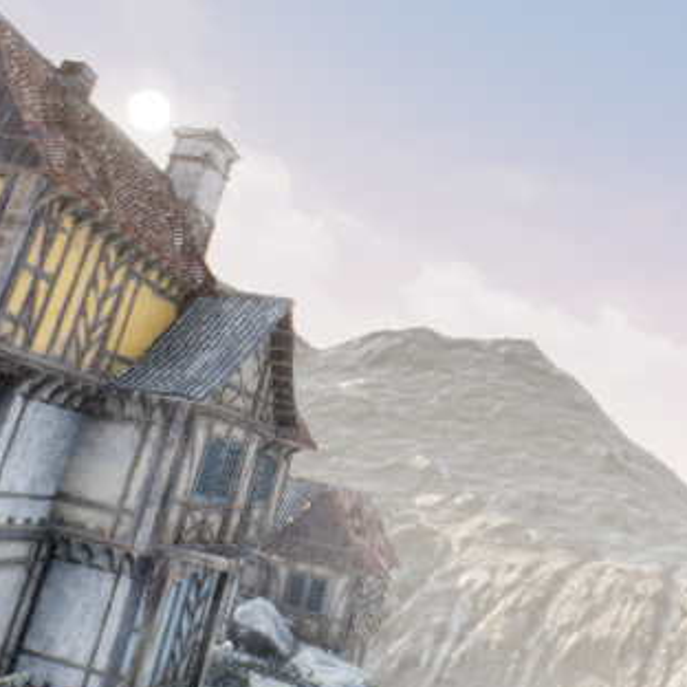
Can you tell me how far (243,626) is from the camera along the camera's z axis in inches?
1022

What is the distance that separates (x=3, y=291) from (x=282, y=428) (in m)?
8.51

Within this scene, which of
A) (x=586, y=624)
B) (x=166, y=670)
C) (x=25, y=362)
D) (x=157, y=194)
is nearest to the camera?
(x=25, y=362)

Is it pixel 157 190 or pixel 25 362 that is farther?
pixel 157 190

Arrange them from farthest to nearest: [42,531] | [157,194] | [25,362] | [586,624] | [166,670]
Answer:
[586,624]
[157,194]
[166,670]
[42,531]
[25,362]

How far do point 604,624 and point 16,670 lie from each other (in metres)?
51.6

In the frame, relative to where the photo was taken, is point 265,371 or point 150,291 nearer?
point 150,291

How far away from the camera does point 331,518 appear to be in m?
30.5

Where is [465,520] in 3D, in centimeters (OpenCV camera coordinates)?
(1395, 1922, 7834)

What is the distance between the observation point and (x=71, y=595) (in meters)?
16.0

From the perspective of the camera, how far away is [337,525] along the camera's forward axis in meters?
30.4

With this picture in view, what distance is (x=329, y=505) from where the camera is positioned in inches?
1209

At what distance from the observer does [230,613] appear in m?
22.9

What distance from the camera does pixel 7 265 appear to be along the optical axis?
1269cm

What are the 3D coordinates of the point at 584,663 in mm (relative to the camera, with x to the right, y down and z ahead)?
(18199, 23601, 52452)

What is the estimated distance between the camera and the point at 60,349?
14306mm

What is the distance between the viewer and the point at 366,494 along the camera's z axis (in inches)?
1458

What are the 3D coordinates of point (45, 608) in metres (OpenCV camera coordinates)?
(-5.90, 5.32, 16.14)

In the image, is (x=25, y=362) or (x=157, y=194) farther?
(x=157, y=194)

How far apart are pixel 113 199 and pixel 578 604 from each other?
187ft

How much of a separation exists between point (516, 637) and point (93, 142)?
51932 mm

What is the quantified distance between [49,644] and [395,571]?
5168 centimetres

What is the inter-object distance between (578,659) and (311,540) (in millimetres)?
33081
